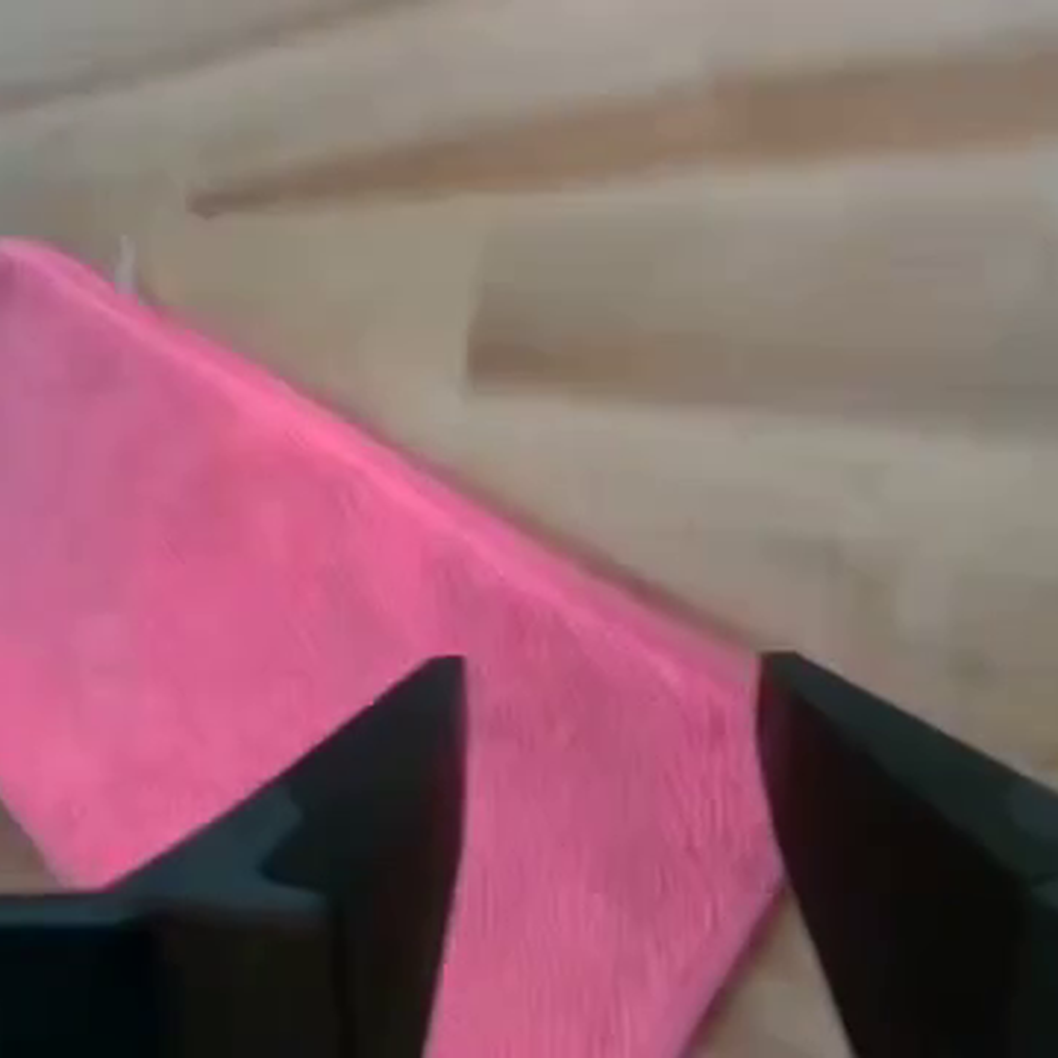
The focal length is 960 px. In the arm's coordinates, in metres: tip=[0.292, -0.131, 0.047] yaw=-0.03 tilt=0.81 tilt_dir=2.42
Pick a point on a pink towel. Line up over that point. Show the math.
Pink towel: at (177, 568)
Spot straight below the gripper: (819, 684)
Offset right in the picture ≈ -0.171 m
Offset up in the picture ≈ 0.026 m
Picture right, in the arm's axes = (cos(yaw), sin(yaw)) = (cos(-0.03), sin(-0.03)) = (1.000, -0.030)
Picture up, in the arm's axes = (-sin(yaw), cos(yaw)) = (0.030, 1.000)
Move = offset right * picture right + offset up * picture up = -0.171 * (1.000, -0.030) + 0.026 * (0.030, 1.000) = (-0.170, 0.031) m
Target = tip + move = (0.292, -0.131) + (-0.170, 0.031) = (0.122, -0.100) m
Distance to move = sqrt((-0.170)^2 + 0.031^2) = 0.173 m
Lined up before moving (within 0.02 m)? 0.173 >= 0.02, so no
